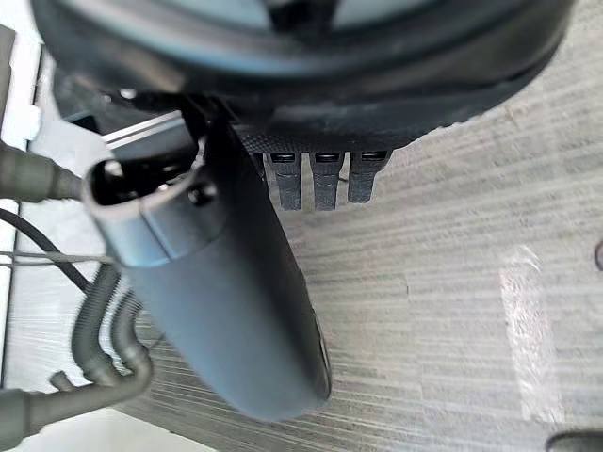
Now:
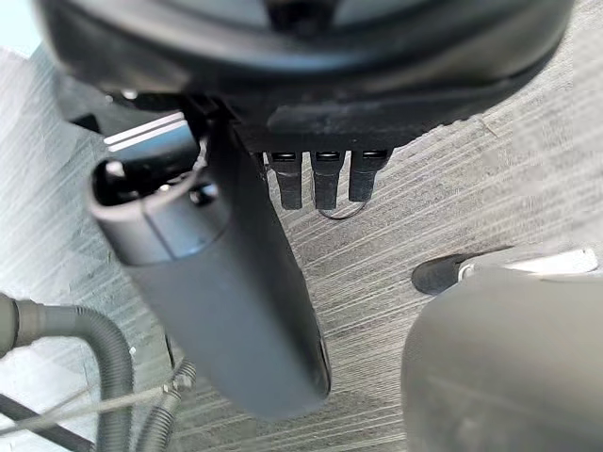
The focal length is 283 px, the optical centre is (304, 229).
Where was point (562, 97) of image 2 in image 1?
[597, 97]
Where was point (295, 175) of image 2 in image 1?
on the gripper
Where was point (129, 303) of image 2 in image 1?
hidden
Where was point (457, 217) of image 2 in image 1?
[450, 200]
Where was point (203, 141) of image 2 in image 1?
on the gripper
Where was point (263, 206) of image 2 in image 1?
on the gripper
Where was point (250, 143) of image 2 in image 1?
on the gripper
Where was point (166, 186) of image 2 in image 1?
on the gripper
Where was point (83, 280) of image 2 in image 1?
hidden
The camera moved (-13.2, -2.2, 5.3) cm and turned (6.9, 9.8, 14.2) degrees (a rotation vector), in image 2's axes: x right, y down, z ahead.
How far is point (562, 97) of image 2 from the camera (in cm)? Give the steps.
Match in image 1: (597, 97)
Lens distortion: too large to triangulate
Depth by eye ~ 53.1 cm
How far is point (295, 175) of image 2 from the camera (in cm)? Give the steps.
Match in image 1: it moves with the camera, so can't triangulate
Depth by eye ~ 14.7 cm
